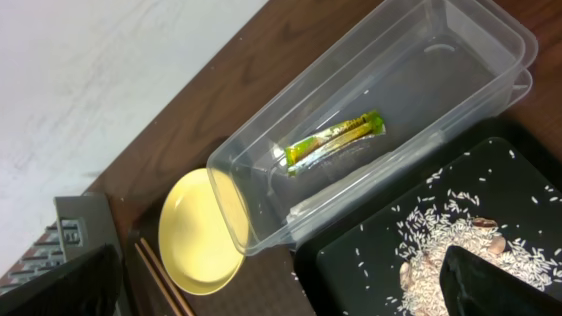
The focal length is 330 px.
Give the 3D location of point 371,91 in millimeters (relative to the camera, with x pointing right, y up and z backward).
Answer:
(110, 81, -397)

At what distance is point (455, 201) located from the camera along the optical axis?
332 mm

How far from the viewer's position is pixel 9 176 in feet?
1.958

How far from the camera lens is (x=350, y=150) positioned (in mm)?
397

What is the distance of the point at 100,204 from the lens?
0.655m

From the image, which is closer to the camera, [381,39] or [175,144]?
[381,39]

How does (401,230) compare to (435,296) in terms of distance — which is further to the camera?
(401,230)

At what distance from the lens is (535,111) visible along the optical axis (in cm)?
31.1

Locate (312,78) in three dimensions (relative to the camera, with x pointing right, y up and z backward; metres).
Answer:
(0.034, 0.087, -0.353)

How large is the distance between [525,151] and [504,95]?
62mm

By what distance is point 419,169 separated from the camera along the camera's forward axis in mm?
349

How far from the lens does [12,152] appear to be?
1.828 feet

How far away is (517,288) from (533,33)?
36.1cm

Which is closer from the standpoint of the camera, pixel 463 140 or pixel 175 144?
pixel 463 140

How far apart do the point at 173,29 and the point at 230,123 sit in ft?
0.555

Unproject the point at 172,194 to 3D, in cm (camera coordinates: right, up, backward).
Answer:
(-18.1, -6.1, -53.9)

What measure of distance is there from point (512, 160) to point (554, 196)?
0.044 m

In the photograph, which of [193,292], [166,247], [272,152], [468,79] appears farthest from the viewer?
[166,247]

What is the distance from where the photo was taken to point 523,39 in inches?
9.24

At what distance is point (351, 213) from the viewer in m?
0.380

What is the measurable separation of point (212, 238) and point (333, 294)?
8.09 inches

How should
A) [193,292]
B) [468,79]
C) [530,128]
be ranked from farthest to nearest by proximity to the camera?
[193,292]
[468,79]
[530,128]
